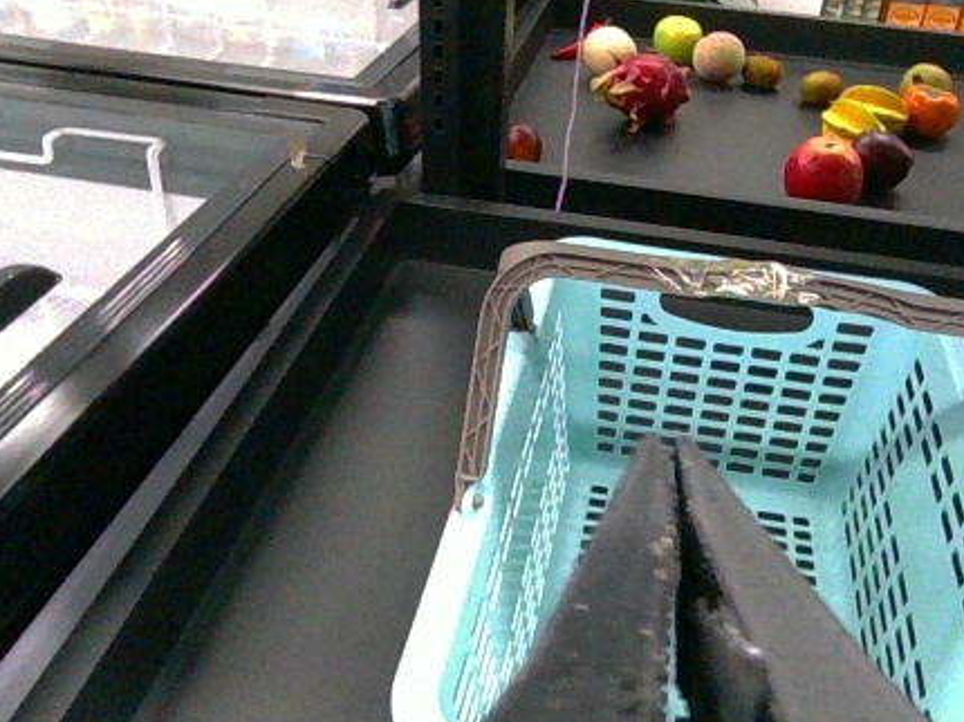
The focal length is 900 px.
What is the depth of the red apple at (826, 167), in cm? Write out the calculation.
Actual size ≈ 9.2 cm
Edges: (785, 163), (861, 172)
Size in the image = √((861 - 785)² + (172 - 163)²) = 77 px
Depth = focal length × actual size / size in the image = 900 × 9.2 / 77 = 107.5 cm
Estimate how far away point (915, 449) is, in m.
0.572
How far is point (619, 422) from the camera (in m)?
0.707
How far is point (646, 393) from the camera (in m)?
0.691
